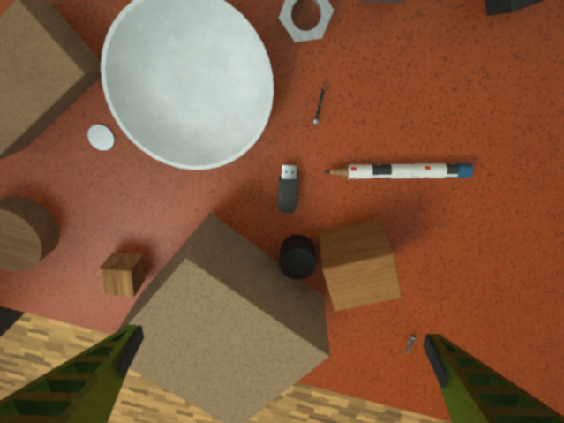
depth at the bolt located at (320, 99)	0.280 metres
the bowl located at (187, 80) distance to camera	0.278 metres
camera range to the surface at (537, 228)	0.322 metres
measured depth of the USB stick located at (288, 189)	0.306 metres
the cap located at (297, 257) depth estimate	0.316 metres
